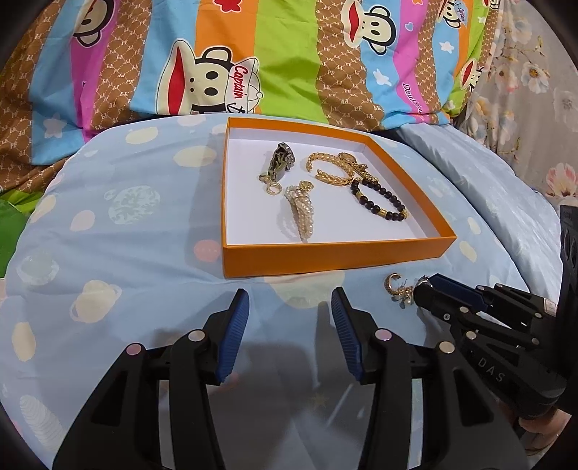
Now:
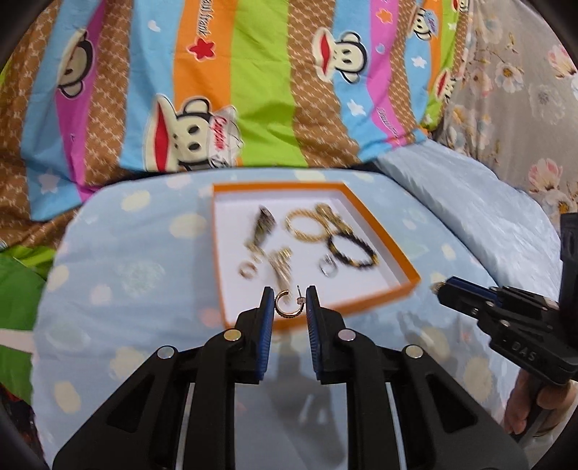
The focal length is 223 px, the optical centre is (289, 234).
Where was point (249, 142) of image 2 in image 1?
[269, 94]
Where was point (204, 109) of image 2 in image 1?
[225, 58]
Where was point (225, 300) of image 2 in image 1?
[226, 230]
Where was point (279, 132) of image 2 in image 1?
[301, 88]
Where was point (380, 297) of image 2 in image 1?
[415, 247]
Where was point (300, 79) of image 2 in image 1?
[326, 41]
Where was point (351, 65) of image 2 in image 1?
[379, 37]
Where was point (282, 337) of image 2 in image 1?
[297, 282]
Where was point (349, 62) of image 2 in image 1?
[378, 33]
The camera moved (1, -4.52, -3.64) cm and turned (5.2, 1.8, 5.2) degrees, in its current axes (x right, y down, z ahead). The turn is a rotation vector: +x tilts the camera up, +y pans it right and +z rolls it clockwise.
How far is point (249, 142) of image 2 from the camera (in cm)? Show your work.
In image 1: (269, 94)
Lens distortion: too large to triangulate
Depth ≈ 45.7 cm
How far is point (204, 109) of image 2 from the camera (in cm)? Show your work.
In image 1: (225, 58)
Lens distortion: too large to triangulate
Depth ≈ 38.9 cm
